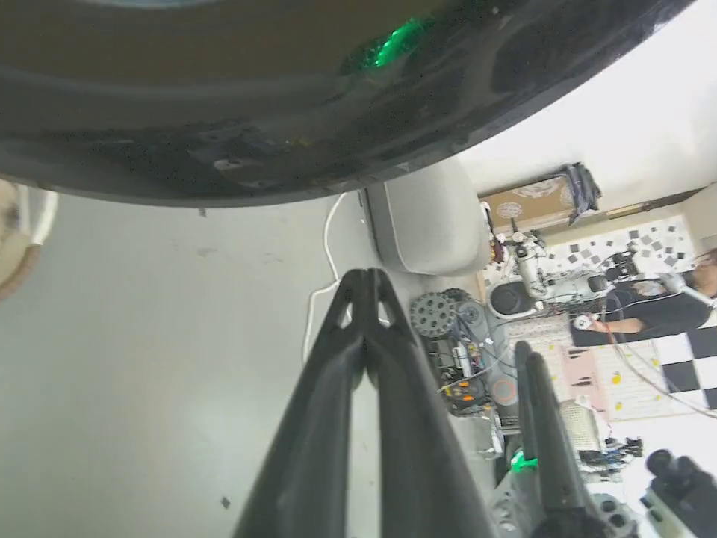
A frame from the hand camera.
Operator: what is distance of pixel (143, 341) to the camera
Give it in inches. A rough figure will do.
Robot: Looks like 22 inches.
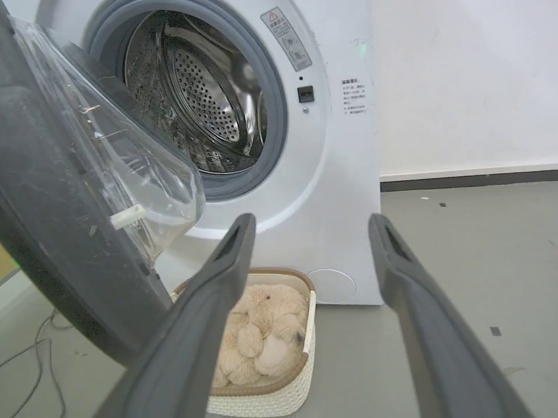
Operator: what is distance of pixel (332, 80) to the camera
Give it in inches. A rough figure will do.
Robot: Looks like 14 inches.
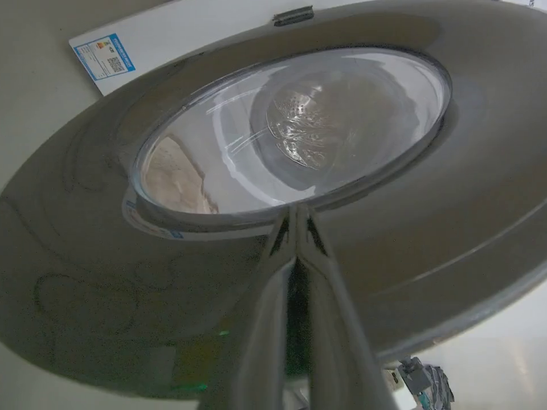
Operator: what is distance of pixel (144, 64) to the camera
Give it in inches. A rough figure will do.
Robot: Looks like 22 inches.
